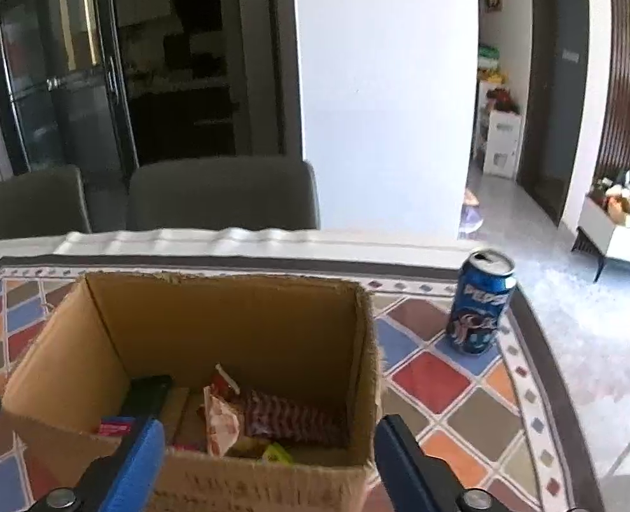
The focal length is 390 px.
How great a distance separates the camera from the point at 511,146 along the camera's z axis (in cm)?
311.6

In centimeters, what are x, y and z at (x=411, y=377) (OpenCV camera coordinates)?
(10.5, 12.6, 39.7)

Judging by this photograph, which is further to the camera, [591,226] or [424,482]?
[591,226]

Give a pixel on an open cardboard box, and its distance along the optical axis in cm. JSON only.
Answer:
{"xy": [263, 503], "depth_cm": 18.1}

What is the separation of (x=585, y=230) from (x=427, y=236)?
6.550 feet

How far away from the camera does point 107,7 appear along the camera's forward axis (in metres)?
1.18

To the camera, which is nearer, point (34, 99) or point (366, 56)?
point (366, 56)

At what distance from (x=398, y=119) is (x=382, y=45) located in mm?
268

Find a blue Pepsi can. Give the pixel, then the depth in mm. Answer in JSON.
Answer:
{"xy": [480, 303], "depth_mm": 385}

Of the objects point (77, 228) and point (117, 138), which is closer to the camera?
point (77, 228)

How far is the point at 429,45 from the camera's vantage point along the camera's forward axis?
1.14 m

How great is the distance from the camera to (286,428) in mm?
312

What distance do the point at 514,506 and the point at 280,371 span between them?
0.25m

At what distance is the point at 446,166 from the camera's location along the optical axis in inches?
53.54

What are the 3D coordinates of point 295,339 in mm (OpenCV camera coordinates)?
(-15, 66, 309)

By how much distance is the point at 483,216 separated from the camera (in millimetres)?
2530

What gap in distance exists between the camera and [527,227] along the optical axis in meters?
2.44

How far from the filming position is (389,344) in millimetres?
442

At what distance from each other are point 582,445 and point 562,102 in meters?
3.07
